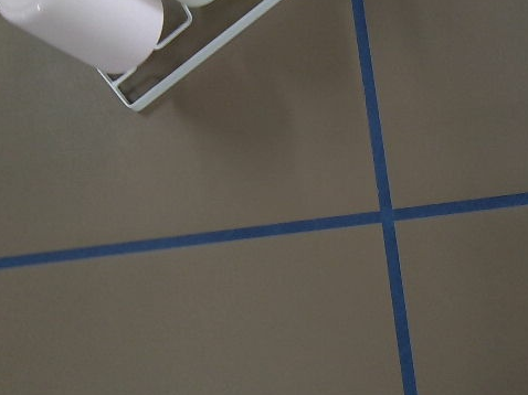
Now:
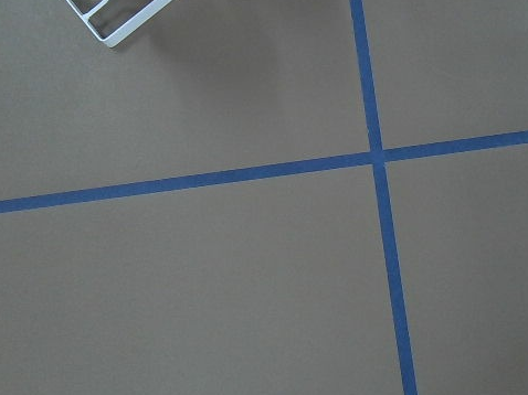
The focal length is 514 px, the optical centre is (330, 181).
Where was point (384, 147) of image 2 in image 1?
[394, 206]
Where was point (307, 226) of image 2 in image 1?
[319, 283]
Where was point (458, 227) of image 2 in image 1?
[466, 286]
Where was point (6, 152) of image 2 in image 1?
[38, 209]
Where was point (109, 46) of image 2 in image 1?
[136, 111]
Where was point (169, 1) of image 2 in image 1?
[192, 68]
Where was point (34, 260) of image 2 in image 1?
[62, 312]
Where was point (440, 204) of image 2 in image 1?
[447, 263]
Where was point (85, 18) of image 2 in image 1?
[114, 85]
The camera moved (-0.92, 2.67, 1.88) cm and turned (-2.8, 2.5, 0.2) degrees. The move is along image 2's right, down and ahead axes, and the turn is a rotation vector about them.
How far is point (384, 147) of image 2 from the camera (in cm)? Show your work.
In image 1: (394, 206)
Lens distortion: small
Corrected for the turn = (394, 206) rotated by (2.8, -2.5, -0.2) degrees = (371, 181)
Disparity in y = 181 - 147 = 34 px
Pixels from centre = 181 - 181 = 0 px
Depth = (focal length * move down - pixels from centre * move ahead) / disparity = (514 * 2.67 - 0 * 1.88) / 34 = (1372.38 - 0) / 34 = 1372.38 / 34 = 40.4 cm
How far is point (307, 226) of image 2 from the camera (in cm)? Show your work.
In image 1: (319, 283)
Lens distortion: small
Corrected for the turn = (319, 283) rotated by (2.8, -2.5, -0.2) degrees = (297, 257)
Disparity in y = 257 - 226 = 31 px
Pixels from centre = 257 - 181 = 76 px
Depth = (focal length * move down - pixels from centre * move ahead) / disparity = (514 * 2.67 - 76 * 1.88) / 31 = (1372.38 - 142.88) / 31 = 1229.5 / 31 = 39.7 cm
